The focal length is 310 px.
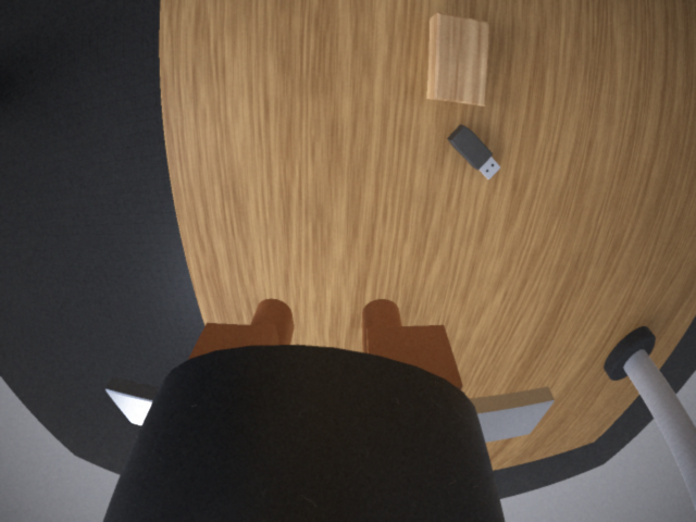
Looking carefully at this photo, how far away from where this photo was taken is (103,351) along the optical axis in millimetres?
1476

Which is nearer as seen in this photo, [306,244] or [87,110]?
[306,244]

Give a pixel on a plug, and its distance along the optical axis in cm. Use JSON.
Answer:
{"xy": [473, 150], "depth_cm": 17.4}

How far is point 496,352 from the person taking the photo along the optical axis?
0.929 ft

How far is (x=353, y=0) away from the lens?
5.39 inches

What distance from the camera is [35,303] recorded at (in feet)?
4.275

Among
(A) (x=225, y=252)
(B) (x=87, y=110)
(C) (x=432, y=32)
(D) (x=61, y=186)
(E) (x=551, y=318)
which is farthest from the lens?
(D) (x=61, y=186)

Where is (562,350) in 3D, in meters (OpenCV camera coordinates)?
(0.246, 0.103, 0.290)

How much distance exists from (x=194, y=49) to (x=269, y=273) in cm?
16.9

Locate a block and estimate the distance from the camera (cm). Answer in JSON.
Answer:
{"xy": [458, 59], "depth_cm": 13.9}

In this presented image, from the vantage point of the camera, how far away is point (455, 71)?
0.143 metres

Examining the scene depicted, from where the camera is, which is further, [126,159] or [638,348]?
[126,159]

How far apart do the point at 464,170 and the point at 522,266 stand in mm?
101

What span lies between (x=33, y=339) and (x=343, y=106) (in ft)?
9.472

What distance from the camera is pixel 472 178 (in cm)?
19.4

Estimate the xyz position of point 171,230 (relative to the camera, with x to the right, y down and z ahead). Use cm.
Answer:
(-68.3, -12.0, 107.3)

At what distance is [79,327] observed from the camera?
138.1 cm

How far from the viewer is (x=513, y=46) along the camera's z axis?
0.146 m

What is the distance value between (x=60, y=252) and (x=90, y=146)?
2.155 ft
